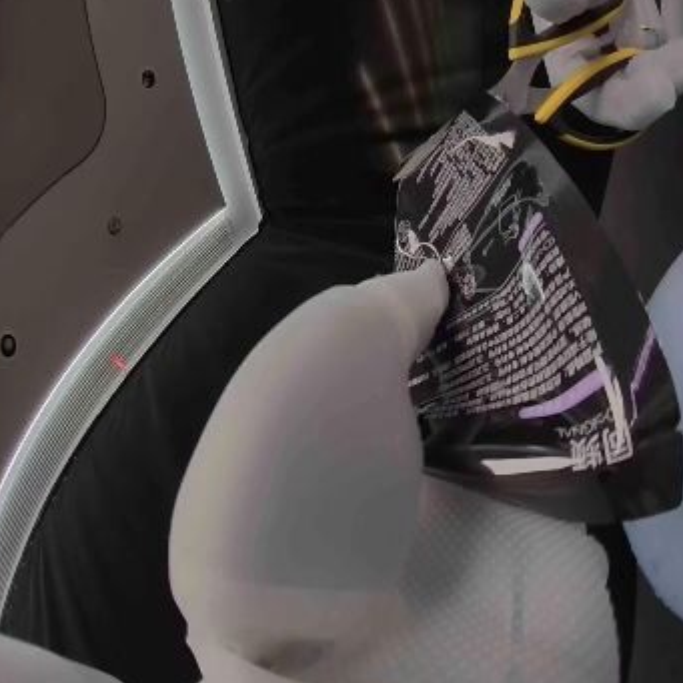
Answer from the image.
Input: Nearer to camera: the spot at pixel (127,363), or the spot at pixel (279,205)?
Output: the spot at pixel (127,363)
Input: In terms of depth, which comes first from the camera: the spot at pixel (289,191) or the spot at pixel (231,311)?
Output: the spot at pixel (231,311)
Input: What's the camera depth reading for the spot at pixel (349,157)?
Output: 118.3 centimeters
